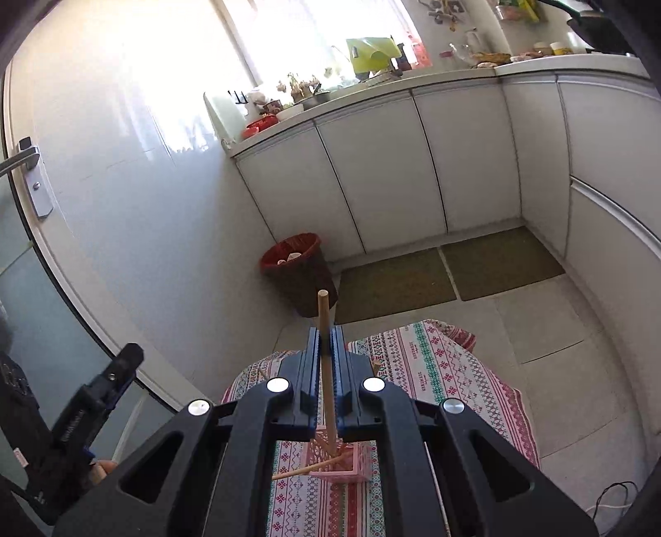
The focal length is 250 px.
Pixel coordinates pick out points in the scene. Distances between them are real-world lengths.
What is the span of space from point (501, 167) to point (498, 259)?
40.2 centimetres

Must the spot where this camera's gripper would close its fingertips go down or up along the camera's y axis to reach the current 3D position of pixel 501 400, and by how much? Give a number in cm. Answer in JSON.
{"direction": "down", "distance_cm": 17.4}

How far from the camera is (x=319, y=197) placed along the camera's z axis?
1071 millimetres

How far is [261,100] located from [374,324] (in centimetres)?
143.2

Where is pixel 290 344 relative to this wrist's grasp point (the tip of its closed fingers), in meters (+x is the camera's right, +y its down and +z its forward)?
(-0.148, 0.259, 0.890)

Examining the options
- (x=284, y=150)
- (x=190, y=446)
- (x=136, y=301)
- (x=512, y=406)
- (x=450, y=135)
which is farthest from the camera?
(x=284, y=150)

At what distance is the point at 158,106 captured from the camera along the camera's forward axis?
23.82 inches

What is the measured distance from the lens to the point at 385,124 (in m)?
0.84

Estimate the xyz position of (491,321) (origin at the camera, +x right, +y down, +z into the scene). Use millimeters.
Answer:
(552, 163, 712)

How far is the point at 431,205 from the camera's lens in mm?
1010

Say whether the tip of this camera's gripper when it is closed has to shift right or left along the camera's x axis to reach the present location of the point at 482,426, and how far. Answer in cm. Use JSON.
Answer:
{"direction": "right", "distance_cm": 4.3}

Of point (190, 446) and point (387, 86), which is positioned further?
point (387, 86)

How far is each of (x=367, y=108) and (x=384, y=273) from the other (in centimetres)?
72.8

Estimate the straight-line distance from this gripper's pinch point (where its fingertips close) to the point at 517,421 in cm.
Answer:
38.4

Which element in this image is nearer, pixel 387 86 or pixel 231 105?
pixel 387 86

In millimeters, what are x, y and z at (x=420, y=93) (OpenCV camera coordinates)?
(358, -680, 739)

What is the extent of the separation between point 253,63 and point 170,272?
1.51 metres

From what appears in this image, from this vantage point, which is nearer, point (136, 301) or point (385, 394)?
point (385, 394)

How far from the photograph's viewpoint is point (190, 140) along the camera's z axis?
0.76 m

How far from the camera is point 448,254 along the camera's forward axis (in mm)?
1078

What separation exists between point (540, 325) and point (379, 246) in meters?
0.79

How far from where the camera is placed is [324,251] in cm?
123.6

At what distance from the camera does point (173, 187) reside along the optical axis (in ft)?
2.22

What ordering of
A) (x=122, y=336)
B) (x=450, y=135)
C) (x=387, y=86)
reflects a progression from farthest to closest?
1. (x=450, y=135)
2. (x=387, y=86)
3. (x=122, y=336)

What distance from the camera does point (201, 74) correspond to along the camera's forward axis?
2.709 feet

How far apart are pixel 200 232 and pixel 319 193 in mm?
527

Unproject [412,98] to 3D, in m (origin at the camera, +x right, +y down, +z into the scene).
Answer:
(0.327, -0.660, 0.760)
